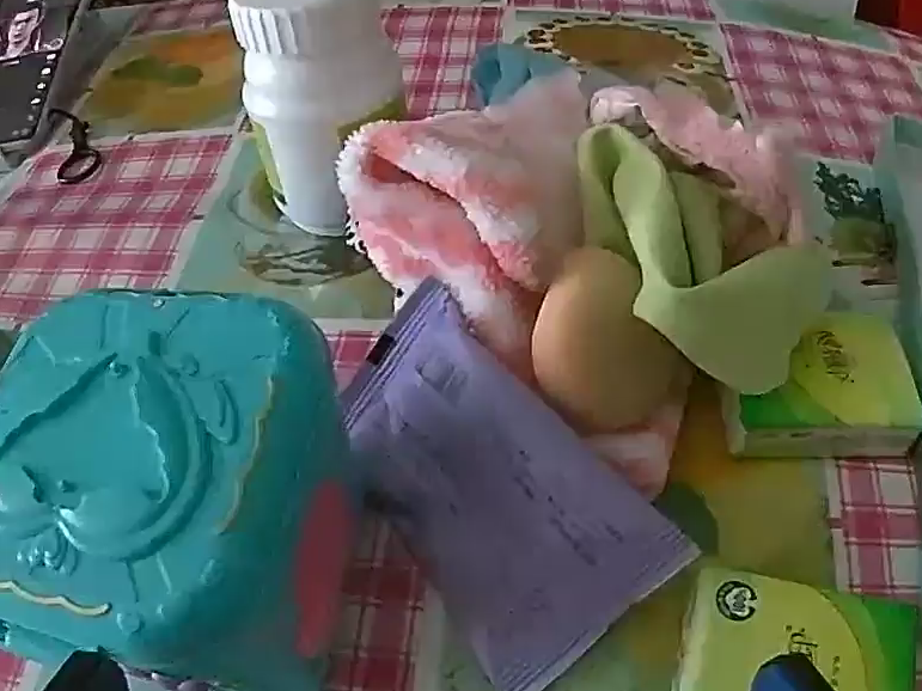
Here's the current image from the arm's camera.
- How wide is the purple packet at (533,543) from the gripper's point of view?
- 5.4 cm or so.
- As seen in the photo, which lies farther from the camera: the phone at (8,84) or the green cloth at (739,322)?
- The phone is deeper.
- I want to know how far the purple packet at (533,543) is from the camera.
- That's 18.1 cm.
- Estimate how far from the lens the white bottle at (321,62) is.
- Looks like 21.4 cm.
